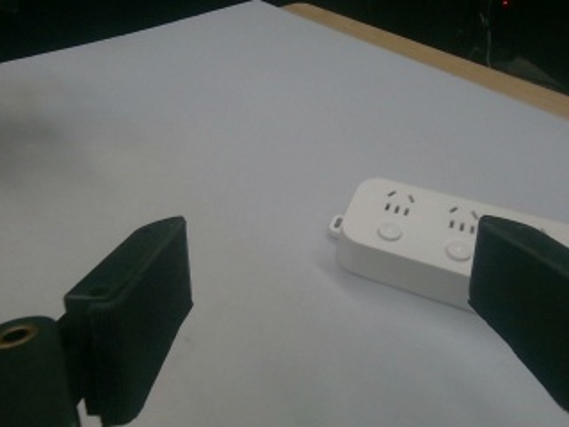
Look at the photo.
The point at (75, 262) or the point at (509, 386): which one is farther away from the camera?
point at (75, 262)

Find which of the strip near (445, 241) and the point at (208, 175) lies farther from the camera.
point at (208, 175)

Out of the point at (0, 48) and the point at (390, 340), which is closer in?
point at (390, 340)

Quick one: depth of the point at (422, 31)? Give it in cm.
186.0

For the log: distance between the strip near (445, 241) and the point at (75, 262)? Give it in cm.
24.3

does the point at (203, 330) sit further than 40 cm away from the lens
Nope.

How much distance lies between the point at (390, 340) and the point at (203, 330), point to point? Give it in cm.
10.9

